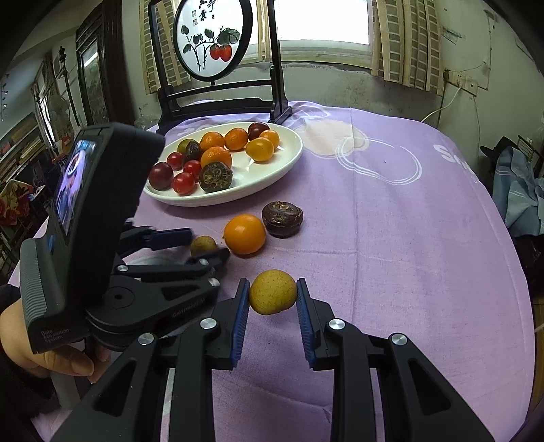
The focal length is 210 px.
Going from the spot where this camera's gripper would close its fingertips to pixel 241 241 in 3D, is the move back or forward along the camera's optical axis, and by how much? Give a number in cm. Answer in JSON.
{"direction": "forward", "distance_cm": 5.3}

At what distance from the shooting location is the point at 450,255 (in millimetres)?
165

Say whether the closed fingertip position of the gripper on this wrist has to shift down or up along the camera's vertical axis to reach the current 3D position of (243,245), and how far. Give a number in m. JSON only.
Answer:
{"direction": "up", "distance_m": 0.024}

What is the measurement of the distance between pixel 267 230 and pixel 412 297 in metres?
0.157

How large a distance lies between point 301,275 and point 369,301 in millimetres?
64

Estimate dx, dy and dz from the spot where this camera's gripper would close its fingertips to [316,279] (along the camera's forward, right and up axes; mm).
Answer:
(47, 36, -5)

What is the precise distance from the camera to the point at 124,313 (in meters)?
0.072

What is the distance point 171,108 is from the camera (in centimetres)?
49.9

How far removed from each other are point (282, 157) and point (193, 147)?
0.138 meters

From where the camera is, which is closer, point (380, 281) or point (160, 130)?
point (380, 281)

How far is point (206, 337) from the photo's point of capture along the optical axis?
0.226ft

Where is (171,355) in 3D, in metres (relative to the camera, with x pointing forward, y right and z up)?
(0.060, -0.037, -0.045)

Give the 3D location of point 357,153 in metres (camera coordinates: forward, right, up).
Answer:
(0.307, 0.138, 0.128)

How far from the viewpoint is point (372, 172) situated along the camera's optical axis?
271 millimetres

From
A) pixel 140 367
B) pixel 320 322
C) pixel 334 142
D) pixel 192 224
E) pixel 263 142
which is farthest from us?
pixel 334 142

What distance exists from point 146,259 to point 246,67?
3.671 feet

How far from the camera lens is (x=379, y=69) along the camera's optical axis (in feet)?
1.964

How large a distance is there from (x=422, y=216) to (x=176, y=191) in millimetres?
313

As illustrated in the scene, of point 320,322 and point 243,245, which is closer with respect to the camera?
point 320,322

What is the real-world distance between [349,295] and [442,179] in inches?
10.59

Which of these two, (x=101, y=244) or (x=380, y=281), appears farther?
(x=380, y=281)

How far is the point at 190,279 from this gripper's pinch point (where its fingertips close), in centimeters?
5.8

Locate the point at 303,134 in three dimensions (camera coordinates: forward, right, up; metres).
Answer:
(0.376, 0.059, 0.189)

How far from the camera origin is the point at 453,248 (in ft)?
0.560

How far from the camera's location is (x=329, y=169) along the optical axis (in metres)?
0.286

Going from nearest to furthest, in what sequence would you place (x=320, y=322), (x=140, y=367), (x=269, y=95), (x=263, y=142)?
(x=140, y=367)
(x=320, y=322)
(x=263, y=142)
(x=269, y=95)

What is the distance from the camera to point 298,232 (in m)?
0.215
